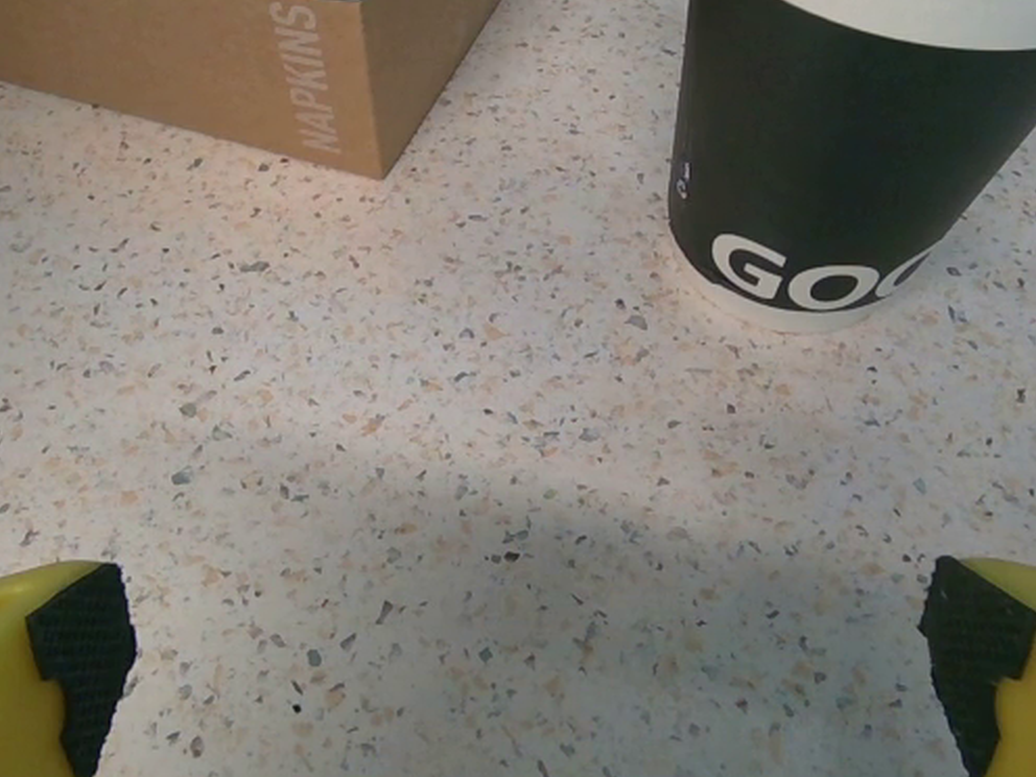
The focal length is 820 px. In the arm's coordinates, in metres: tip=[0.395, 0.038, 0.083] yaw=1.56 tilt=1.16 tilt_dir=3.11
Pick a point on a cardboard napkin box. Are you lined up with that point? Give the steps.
Cardboard napkin box: at (289, 72)
Going straight down, the gripper lands at: (507, 743)
Offset right in the picture ≈ -0.060 m
Offset up in the picture ≈ 0.153 m
Picture right, in the arm's axes = (cos(yaw), sin(yaw)) = (cos(1.56), sin(1.56)) = (0.011, 1.000)
Picture up, in the arm's axes = (-sin(yaw), cos(yaw)) = (-1.000, 0.011)
Move = offset right × picture right + offset up × picture up = -0.060 × (0.011, 1.000) + 0.153 × (-1.000, 0.011) = (-0.154, -0.058) m
New position = tip + move = (0.395, 0.038) + (-0.154, -0.058) = (0.241, -0.020) m
Length of the move = √((-0.154)² + (-0.058)²) = 0.165 m
Lined up (within 0.02 m)? 0.165 ≥ 0.02, so no
